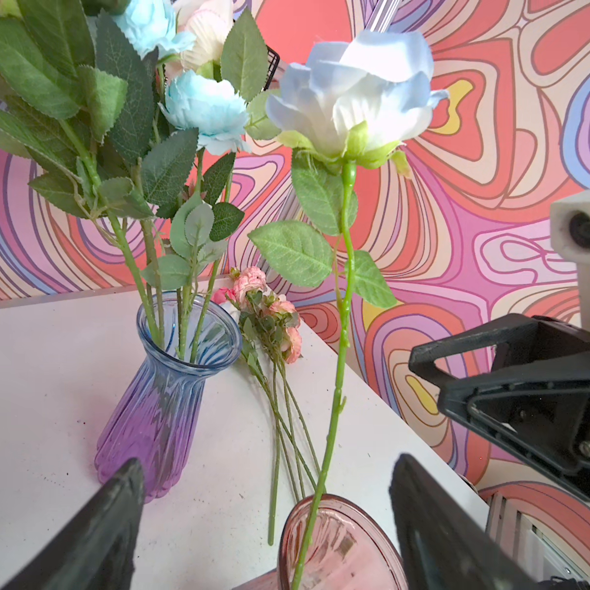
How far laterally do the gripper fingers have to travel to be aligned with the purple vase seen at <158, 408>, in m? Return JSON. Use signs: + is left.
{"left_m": 0.104}
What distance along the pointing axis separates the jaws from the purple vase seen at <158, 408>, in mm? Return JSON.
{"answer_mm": 183}
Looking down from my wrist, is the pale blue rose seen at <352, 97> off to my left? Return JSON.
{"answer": false}
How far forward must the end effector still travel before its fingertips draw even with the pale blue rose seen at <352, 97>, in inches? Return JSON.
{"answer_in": 4.9}
